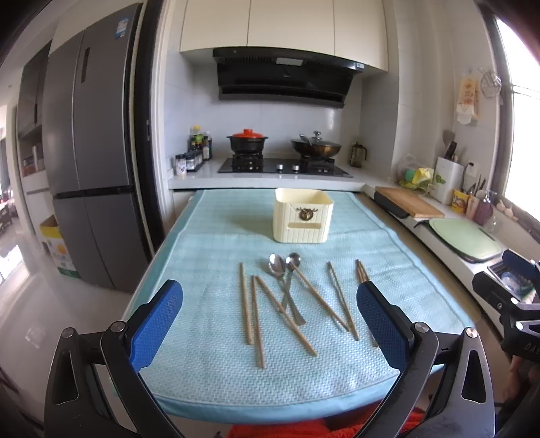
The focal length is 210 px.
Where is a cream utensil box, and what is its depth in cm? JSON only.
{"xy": [302, 212], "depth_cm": 55.7}
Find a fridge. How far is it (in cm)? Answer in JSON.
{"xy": [100, 215], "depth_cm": 93.3}
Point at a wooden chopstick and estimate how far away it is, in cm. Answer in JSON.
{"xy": [263, 285], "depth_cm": 44.5}
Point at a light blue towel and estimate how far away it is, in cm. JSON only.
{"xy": [203, 373], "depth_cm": 25.2}
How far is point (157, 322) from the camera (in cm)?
7.7
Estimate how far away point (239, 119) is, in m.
1.35
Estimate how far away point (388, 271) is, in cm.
49.0
